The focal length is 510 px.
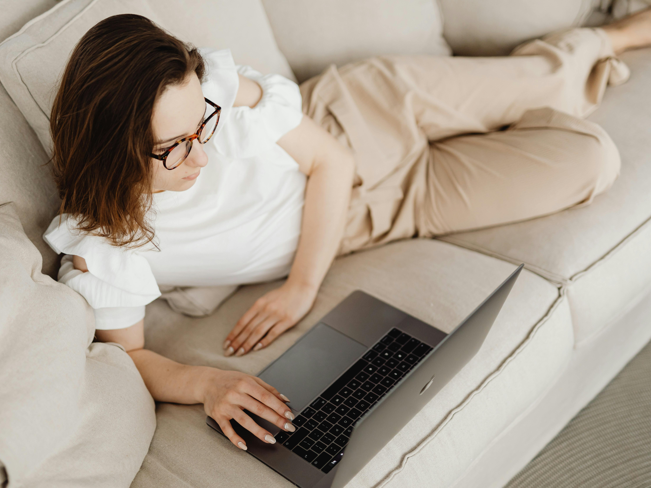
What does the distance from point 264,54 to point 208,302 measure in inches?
23.4

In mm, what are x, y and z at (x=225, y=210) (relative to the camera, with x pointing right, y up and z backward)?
(-202, 68, -1034)

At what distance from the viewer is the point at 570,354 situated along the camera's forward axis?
106 centimetres

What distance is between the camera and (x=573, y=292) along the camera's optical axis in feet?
3.38

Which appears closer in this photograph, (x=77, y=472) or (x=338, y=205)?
(x=77, y=472)

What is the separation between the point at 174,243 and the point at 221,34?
0.48 m

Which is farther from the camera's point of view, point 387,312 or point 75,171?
point 387,312

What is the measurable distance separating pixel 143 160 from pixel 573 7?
144cm

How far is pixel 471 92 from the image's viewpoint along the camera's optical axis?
1.29 m

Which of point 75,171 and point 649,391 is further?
point 649,391

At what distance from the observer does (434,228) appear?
1220 mm

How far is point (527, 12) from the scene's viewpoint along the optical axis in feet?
5.01

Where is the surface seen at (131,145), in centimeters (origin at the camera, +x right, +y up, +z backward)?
(-26, 13, -69)

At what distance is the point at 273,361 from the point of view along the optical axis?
3.05ft

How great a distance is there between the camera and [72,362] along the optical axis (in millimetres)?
700

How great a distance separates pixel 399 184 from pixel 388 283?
29 centimetres

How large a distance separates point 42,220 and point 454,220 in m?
0.86

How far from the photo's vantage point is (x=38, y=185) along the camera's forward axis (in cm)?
90

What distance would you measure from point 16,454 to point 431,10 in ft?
4.86

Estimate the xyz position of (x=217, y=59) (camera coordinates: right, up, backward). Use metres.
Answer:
(-0.20, 0.35, -0.96)

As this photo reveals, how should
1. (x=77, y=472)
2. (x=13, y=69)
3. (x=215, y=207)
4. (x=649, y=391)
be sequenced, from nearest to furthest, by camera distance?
1. (x=77, y=472)
2. (x=13, y=69)
3. (x=215, y=207)
4. (x=649, y=391)

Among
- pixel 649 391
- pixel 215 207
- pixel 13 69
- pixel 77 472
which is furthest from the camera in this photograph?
pixel 649 391

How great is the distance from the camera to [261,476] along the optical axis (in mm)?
748
